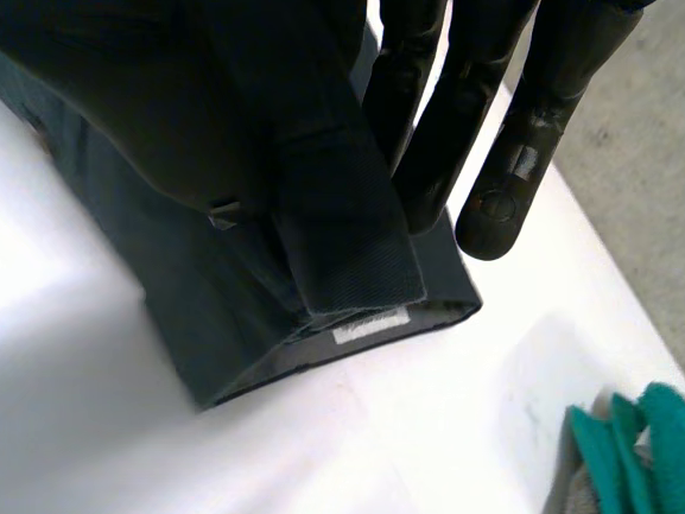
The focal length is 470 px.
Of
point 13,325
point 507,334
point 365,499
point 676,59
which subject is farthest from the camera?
point 676,59

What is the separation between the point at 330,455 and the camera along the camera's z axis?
10.53 inches

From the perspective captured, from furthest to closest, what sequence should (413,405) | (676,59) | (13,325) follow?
1. (676,59)
2. (413,405)
3. (13,325)

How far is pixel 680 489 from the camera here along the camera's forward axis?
0.322m

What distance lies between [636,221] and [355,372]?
0.540 metres

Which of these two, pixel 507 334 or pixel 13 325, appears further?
pixel 507 334

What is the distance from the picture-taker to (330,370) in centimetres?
29.2

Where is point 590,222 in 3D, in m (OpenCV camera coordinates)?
(0.365, -0.051, 0.683)

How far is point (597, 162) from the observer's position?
25.85 inches

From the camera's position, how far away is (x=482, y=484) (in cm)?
32.6

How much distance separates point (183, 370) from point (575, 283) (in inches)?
19.00

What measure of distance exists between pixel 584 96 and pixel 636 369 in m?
0.370

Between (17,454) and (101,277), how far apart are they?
0.272 feet

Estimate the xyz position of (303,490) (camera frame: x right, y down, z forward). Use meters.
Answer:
(-0.021, 0.124, 0.249)

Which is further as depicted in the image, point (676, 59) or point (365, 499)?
point (676, 59)

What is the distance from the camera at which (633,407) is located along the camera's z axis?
0.427 meters

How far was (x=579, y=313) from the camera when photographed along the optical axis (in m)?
0.530

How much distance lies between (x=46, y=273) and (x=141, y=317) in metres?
0.047

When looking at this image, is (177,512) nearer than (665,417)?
Yes

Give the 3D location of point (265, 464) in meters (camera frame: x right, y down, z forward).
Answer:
(-0.040, 0.107, 0.243)

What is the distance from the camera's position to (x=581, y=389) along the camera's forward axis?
457 mm

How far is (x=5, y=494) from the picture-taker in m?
0.179

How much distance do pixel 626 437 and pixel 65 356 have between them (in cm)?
40.9
